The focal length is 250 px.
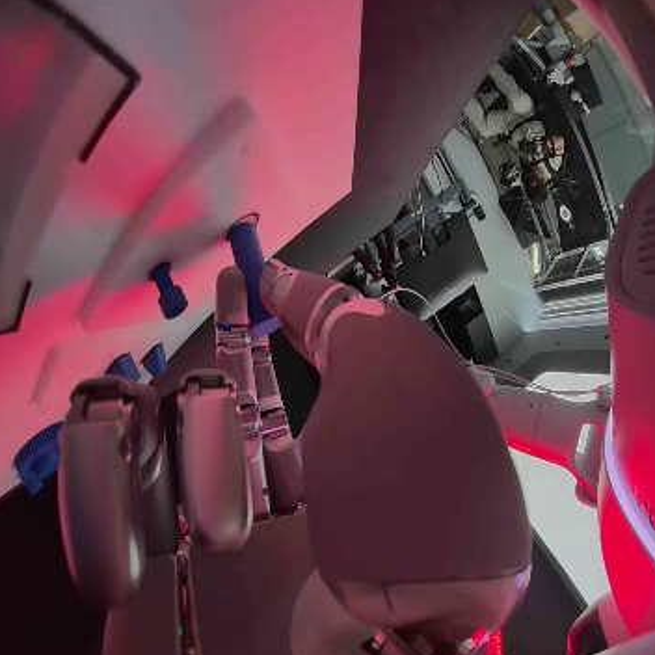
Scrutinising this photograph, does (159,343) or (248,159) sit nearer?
(248,159)

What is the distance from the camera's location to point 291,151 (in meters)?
0.12

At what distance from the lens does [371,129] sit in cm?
15.9

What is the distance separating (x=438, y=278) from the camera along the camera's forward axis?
4.491 feet

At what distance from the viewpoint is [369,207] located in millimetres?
351

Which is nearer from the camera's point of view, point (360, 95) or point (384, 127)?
point (360, 95)

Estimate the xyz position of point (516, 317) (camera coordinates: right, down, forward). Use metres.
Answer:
(2.545, -0.180, 2.858)

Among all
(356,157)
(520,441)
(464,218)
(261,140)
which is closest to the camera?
(261,140)

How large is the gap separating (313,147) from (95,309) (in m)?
0.13

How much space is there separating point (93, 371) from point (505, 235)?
11.989 ft

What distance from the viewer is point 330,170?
0.17 metres

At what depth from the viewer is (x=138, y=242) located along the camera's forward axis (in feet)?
0.26

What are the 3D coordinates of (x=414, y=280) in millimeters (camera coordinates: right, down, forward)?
(496, -225, 1399)

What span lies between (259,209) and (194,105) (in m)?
0.08

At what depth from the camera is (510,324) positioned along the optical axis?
2.88m

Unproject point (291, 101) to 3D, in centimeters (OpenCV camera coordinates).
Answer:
(-1.4, -7.4, 8.8)

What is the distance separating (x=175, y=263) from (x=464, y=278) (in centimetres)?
153.6

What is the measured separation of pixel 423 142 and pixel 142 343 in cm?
30.1

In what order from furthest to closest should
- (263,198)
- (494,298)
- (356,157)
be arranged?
(494,298), (356,157), (263,198)

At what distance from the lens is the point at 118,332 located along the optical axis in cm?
11.4

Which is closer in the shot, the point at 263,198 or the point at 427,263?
the point at 263,198

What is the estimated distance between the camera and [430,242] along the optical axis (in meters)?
1.39

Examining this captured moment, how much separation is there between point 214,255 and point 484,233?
3418 mm
